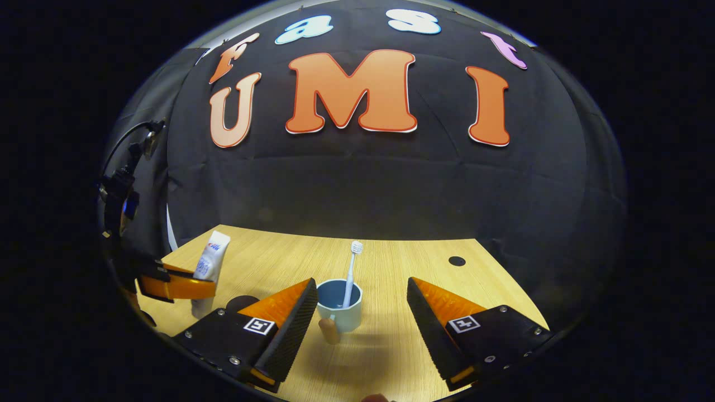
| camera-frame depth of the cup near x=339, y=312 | 0.22 m |
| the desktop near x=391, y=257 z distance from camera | 0.49 m |
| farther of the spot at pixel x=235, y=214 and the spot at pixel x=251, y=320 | the spot at pixel x=235, y=214 |
